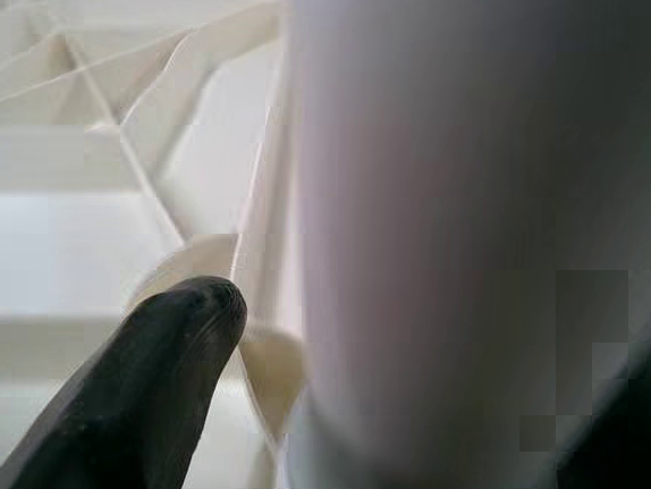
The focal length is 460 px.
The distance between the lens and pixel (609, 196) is 6.4 cm.
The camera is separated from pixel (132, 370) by 6.3 cm.
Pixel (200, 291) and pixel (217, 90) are 27.1 cm apart.
